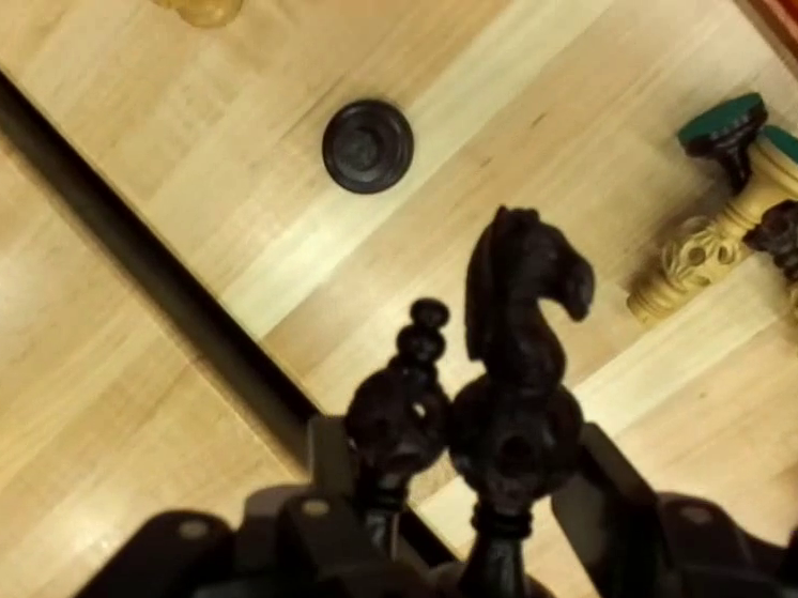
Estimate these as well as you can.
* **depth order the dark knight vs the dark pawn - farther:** The dark pawn
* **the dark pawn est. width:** 4 centimetres
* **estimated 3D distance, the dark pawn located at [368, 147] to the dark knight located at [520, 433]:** 20 centimetres
